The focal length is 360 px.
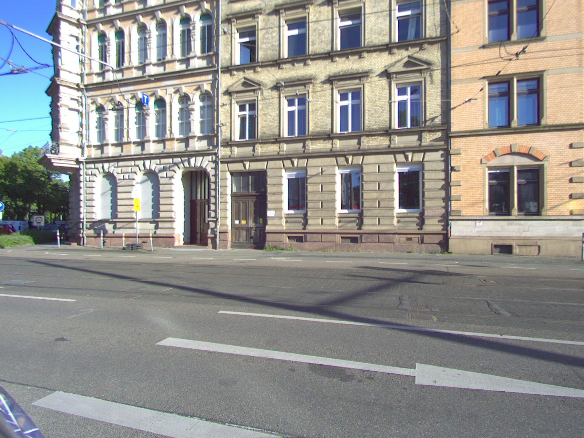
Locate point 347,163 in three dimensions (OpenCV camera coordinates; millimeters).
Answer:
(2559, -2489, 16789)

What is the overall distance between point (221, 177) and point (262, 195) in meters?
2.41

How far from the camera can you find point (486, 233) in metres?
15.0

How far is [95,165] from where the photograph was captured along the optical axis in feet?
69.4

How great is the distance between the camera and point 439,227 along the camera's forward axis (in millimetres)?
15619

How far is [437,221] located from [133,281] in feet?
39.8

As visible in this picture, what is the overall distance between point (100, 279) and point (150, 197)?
11304 millimetres

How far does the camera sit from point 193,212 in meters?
20.6

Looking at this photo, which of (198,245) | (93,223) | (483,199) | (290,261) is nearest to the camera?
(290,261)

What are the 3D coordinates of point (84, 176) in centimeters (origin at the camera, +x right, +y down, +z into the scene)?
(-1220, -245, 2139)

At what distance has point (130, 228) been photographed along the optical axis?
2036cm

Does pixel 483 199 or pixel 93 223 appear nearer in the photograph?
pixel 483 199

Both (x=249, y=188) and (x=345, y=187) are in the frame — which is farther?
(x=345, y=187)

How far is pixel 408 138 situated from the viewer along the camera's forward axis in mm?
16086

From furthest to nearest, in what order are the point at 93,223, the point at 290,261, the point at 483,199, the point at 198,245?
the point at 93,223 > the point at 198,245 > the point at 483,199 > the point at 290,261

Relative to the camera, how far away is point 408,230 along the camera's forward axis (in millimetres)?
15839

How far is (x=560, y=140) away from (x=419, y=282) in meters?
10.2

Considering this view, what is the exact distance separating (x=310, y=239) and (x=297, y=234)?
2.22ft

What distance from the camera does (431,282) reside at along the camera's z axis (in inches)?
346

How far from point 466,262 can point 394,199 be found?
402 cm

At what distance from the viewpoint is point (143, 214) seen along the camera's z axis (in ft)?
67.1

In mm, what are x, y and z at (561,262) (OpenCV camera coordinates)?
(9531, 1503, 12918)

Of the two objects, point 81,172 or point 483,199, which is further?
point 81,172
